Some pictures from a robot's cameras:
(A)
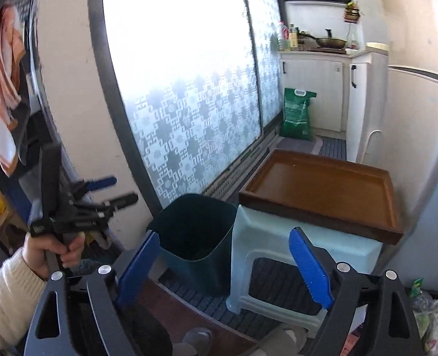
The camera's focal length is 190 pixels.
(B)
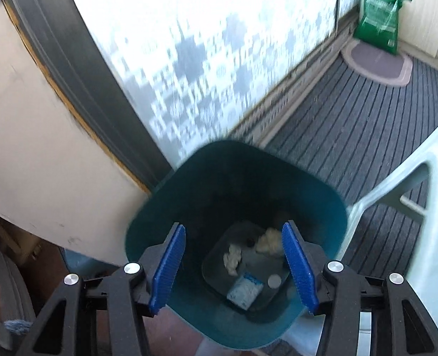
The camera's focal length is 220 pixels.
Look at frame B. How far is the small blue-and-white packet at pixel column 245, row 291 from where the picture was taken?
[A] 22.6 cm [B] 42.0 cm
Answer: B
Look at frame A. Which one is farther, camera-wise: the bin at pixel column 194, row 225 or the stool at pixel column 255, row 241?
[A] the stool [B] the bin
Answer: B
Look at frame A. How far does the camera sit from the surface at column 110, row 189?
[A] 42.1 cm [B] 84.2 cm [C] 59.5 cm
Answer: A
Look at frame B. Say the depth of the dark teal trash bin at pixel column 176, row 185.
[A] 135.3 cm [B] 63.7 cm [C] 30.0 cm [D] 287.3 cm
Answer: C
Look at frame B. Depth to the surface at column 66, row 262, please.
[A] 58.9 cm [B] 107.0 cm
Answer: A
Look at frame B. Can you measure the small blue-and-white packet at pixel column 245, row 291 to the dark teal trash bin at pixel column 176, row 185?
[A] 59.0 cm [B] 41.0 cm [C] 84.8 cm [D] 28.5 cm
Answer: D
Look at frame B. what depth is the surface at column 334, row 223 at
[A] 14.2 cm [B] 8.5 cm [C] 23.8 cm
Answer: C
